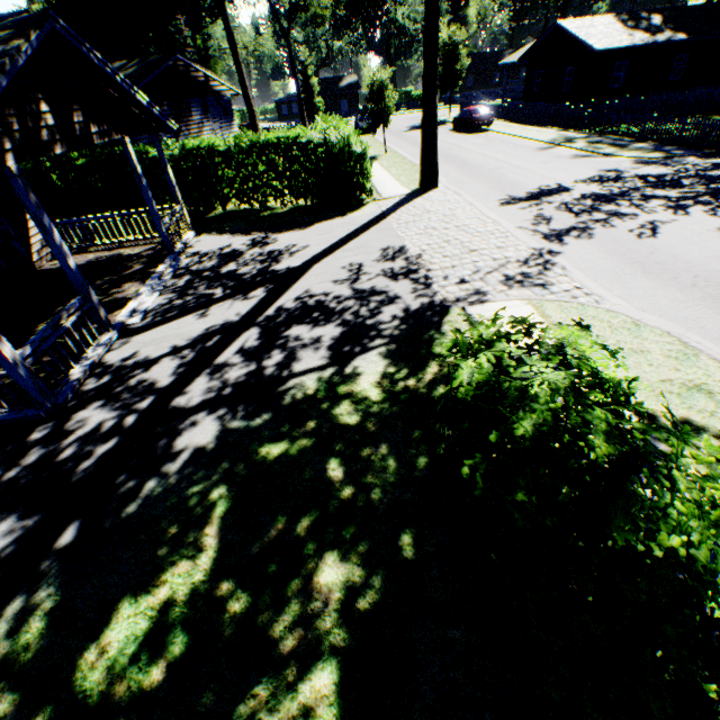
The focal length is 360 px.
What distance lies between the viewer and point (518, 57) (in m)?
37.2

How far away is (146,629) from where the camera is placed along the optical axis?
3.63 m

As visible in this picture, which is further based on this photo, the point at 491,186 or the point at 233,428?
the point at 491,186

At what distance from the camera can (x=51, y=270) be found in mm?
12406

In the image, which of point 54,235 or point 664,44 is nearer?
point 54,235

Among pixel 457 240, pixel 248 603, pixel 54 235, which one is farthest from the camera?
pixel 457 240

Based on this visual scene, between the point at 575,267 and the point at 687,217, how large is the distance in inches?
207

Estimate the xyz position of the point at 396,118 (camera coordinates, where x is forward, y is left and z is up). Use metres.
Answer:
(48.88, -4.96, 32.76)

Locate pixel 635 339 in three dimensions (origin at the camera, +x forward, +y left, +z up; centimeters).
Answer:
(636, -486, 37)

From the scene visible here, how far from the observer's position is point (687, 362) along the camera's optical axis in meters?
5.76

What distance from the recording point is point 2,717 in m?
3.20

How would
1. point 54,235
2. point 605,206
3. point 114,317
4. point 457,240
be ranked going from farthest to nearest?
point 605,206 → point 457,240 → point 114,317 → point 54,235

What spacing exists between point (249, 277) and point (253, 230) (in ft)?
15.5

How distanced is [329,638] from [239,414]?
3535 mm

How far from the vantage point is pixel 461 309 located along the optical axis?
775 cm

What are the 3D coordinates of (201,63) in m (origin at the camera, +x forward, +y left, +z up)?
(68.31, 29.99, 56.25)

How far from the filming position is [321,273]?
10.2 metres

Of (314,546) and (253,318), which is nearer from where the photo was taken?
(314,546)

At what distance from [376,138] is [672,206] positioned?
2728cm

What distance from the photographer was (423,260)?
1023cm

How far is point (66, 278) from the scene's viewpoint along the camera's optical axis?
11633 millimetres

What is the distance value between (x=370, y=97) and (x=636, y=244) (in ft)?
68.9

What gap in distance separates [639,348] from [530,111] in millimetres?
32727
